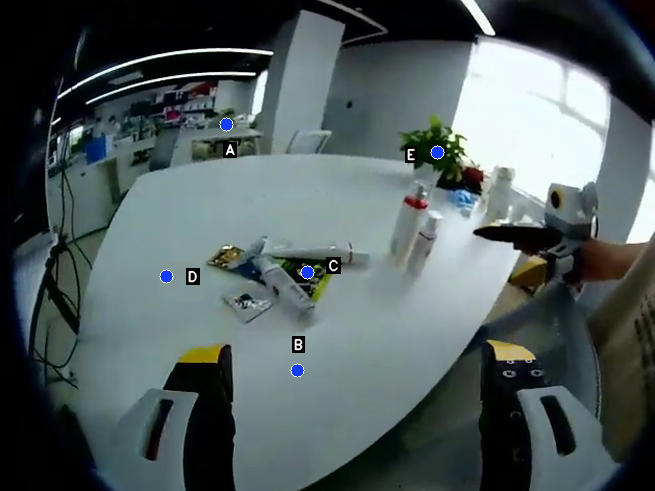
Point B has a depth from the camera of 21.7 cm.
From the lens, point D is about 29.5 cm away.
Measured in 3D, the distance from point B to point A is 440.1 cm.
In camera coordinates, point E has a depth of 91.4 cm.
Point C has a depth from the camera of 35.4 cm.
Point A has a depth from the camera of 338.4 cm.
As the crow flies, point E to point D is 113.0 cm.
